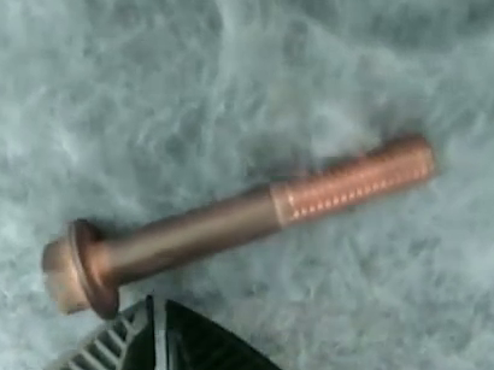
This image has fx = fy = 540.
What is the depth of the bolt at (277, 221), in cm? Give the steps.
Real size ≈ 7.9 cm
Endpoints: (45, 281), (405, 189)
Size in pixels = sqrt((405 - 45)^2 + (281 - 189)^2) = 372 px
Depth = focal length * real size / size in pixels = 540 * 7.9 / 372 = 11.5 cm
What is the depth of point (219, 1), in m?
0.097
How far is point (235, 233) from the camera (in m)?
0.116
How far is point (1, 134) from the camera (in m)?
0.110
